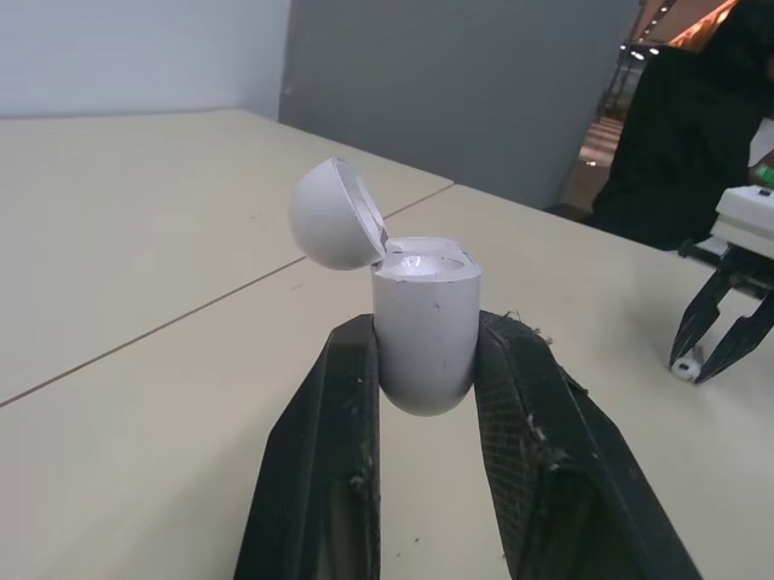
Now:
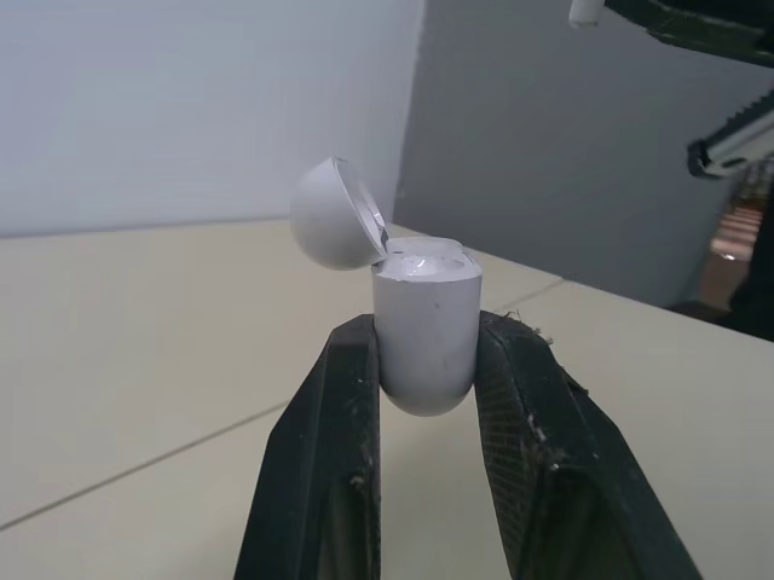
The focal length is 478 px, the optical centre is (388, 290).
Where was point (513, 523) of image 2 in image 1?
on the gripper
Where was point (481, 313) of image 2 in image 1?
on the gripper
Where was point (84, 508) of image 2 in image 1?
out of view
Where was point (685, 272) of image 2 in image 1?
[557, 177]
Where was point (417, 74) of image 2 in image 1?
out of view
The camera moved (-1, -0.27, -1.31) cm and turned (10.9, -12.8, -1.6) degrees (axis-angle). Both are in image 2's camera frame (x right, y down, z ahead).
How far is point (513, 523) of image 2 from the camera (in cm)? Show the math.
In image 1: it moves with the camera, so can't triangulate
Depth ~ 6.9 cm
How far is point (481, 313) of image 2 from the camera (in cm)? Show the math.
In image 1: it moves with the camera, so can't triangulate
Depth ~ 9.1 cm
